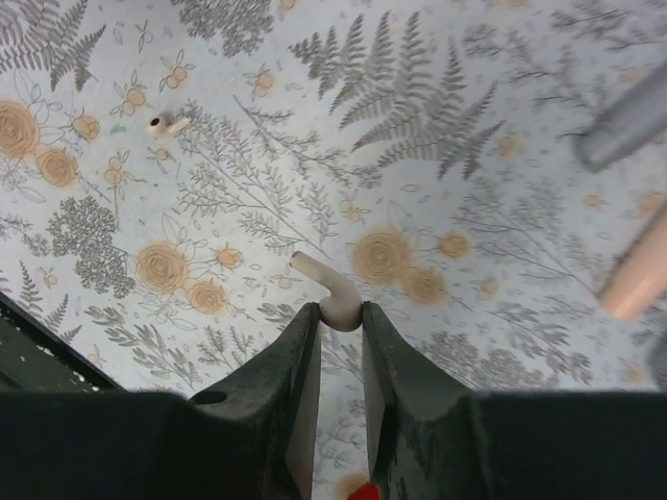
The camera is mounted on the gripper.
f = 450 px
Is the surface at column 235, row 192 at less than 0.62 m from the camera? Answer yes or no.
Yes.
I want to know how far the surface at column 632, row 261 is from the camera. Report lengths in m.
0.326 m.
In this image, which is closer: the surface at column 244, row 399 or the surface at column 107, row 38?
The surface at column 244, row 399.
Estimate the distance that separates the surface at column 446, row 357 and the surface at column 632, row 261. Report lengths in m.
0.156 m.
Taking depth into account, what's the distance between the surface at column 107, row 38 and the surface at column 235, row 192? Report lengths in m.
0.136 m.
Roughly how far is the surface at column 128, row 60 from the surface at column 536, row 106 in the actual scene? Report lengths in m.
0.289 m.
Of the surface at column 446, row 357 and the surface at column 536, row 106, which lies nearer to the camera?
The surface at column 536, row 106.
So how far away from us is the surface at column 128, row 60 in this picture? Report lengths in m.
0.320 m.
